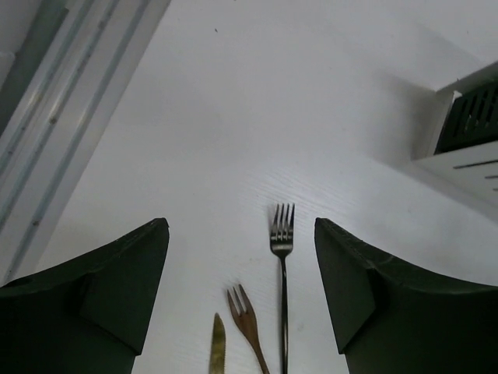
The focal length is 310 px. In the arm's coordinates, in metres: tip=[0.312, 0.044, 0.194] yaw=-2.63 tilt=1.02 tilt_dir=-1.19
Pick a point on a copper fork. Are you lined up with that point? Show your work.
Copper fork: at (244, 319)
Going straight down, the gripper lands at: (211, 225)
Gap right in the picture: about 0.036 m
Gap up in the picture: about -0.101 m
Picture right, in the arm's axes = (cos(yaw), sin(yaw)) = (cos(-2.63), sin(-2.63)) = (-0.872, -0.490)
Picture up, in the arm's axes = (-sin(yaw), cos(yaw)) = (0.490, -0.872)
Move = gap right * picture right + gap up * picture up = 0.036 * (-0.872, -0.490) + (-0.101) * (0.490, -0.872) = (-0.081, 0.070) m
New position = tip + move = (0.312, 0.044) + (-0.081, 0.070) = (0.231, 0.114) m
Distance to move = sqrt((-0.081)^2 + 0.070^2) = 0.107 m
Lined up (within 0.02 m)? 0.107 >= 0.02, so no
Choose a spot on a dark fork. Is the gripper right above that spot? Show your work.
Dark fork: at (282, 227)
Going straight down, the gripper lands at: (211, 225)
Gap right in the picture: about 0.081 m
Gap up in the picture: about -0.003 m
Picture right, in the arm's axes = (cos(yaw), sin(yaw)) = (cos(-2.63), sin(-2.63)) = (-0.872, -0.490)
Picture up, in the arm's axes = (-sin(yaw), cos(yaw)) = (0.490, -0.872)
Move = gap right * picture right + gap up * picture up = 0.081 * (-0.872, -0.490) + (-0.003) * (0.490, -0.872) = (-0.072, -0.037) m
New position = tip + move = (0.312, 0.044) + (-0.072, -0.037) = (0.240, 0.007) m
Distance to move = sqrt((-0.072)^2 + (-0.037)^2) = 0.081 m
Lined up (within 0.02 m)? 0.081 >= 0.02, so no
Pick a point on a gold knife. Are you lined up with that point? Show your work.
Gold knife: at (216, 361)
Going straight down, the gripper lands at: (211, 225)
Gap right in the picture: about 0.007 m
Gap up in the picture: about -0.144 m
Picture right, in the arm's axes = (cos(yaw), sin(yaw)) = (cos(-2.63), sin(-2.63)) = (-0.872, -0.490)
Picture up, in the arm's axes = (-sin(yaw), cos(yaw)) = (0.490, -0.872)
Move = gap right * picture right + gap up * picture up = 0.007 * (-0.872, -0.490) + (-0.144) * (0.490, -0.872) = (-0.077, 0.122) m
New position = tip + move = (0.312, 0.044) + (-0.077, 0.122) = (0.235, 0.166) m
Distance to move = sqrt((-0.077)^2 + 0.122^2) = 0.144 m
Lined up (within 0.02 m)? 0.144 >= 0.02, so no
